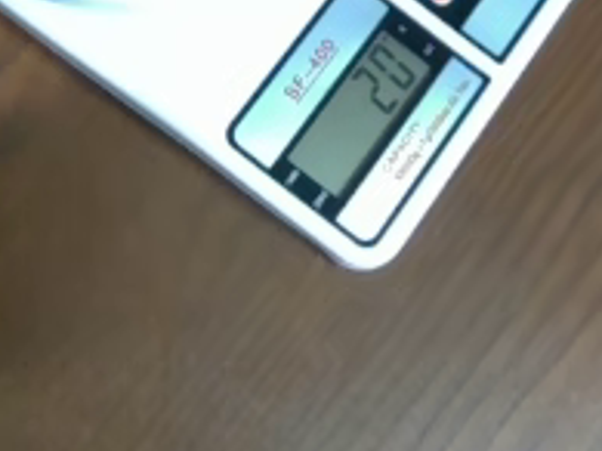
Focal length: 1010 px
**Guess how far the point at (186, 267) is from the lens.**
12.1 in.

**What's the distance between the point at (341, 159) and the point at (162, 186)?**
2.2 in.

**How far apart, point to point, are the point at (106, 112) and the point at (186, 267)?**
2.2 in.

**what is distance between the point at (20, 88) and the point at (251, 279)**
3.7 in.

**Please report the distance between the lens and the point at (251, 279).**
12.2 in.

